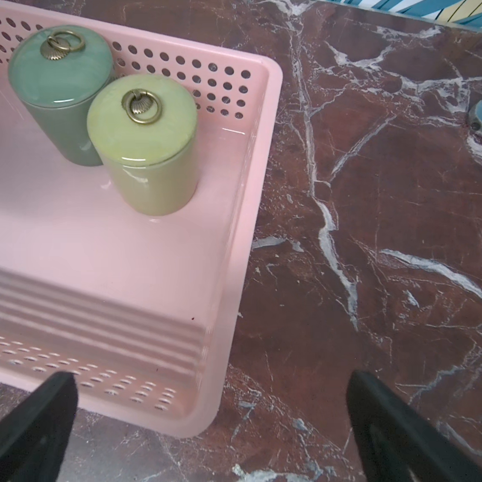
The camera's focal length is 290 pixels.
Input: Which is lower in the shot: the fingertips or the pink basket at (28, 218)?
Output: the fingertips
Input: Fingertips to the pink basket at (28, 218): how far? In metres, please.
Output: 0.249 m
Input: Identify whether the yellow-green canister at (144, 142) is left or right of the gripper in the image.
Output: left
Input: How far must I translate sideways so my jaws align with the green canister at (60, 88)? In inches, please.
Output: left: 4.5 in
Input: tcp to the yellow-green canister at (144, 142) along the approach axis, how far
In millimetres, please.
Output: 134 mm
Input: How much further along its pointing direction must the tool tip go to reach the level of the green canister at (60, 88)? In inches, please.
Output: 6.7 in
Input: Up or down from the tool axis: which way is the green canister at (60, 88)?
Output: up
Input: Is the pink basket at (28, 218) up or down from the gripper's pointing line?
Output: down
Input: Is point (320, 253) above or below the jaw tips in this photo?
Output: above
